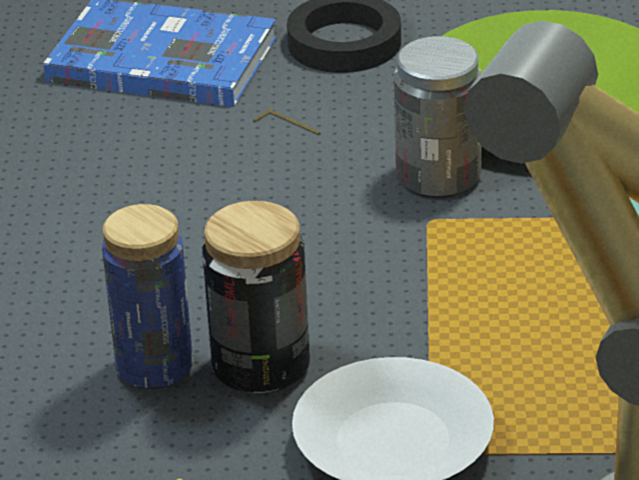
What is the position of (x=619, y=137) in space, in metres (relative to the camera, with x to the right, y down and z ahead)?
(0.191, -0.065, 1.402)

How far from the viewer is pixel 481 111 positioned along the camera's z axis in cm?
138.2

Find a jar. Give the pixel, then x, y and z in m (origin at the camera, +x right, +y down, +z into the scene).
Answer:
[256, 297], at (-0.048, 0.043, 1.656)

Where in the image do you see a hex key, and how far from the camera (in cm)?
(288,119), 203.4 cm

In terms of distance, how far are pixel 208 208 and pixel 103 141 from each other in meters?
0.15

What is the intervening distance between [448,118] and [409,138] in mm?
43

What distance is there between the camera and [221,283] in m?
1.66

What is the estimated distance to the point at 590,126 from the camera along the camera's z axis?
4.570ft

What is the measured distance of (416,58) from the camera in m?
1.88

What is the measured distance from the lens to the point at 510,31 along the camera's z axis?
6.971ft

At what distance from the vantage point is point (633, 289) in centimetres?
142.5

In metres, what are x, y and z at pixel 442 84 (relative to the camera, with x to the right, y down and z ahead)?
(0.104, -0.131, 1.855)

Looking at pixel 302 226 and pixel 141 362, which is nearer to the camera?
pixel 141 362

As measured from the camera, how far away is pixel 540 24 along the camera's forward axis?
55.36 inches

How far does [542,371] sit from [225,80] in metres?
0.49

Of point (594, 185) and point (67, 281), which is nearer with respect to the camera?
point (594, 185)

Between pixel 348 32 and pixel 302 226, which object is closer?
pixel 302 226

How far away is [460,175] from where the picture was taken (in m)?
1.91

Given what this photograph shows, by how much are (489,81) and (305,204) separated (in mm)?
575
